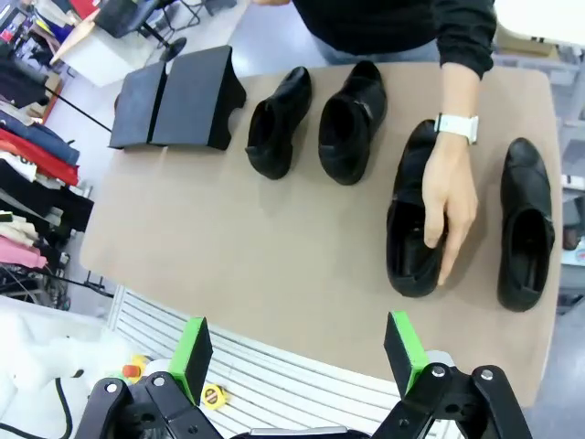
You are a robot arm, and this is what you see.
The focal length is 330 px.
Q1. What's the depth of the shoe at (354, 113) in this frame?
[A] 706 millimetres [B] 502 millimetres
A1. B

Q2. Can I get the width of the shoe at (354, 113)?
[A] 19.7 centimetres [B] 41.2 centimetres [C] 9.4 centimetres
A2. C

